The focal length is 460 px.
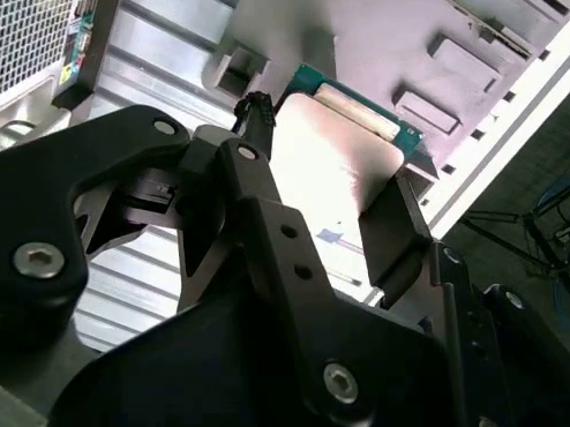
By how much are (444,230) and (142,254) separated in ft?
1.02

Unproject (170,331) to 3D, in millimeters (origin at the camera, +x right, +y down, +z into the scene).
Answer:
(-17, 18, 70)

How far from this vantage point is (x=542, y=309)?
1641 millimetres

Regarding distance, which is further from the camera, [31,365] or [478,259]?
[478,259]

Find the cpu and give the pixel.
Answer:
(335,157)

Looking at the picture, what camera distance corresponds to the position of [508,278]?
1559 mm

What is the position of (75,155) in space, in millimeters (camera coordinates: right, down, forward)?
(-39, -11, 86)

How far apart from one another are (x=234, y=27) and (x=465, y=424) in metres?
0.33

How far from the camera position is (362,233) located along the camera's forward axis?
15.7 cm

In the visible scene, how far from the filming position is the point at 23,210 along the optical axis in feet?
0.23

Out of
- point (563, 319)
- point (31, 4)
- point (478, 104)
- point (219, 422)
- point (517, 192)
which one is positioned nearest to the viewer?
point (219, 422)

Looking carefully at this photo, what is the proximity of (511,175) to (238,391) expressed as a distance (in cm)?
145.4

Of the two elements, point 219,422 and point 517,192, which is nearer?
point 219,422

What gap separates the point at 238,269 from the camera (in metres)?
0.09

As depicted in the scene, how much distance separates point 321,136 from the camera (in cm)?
14.2

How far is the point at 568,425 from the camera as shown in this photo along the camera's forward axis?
9.0 centimetres

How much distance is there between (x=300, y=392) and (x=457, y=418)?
28 millimetres

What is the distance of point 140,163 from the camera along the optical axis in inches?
3.78
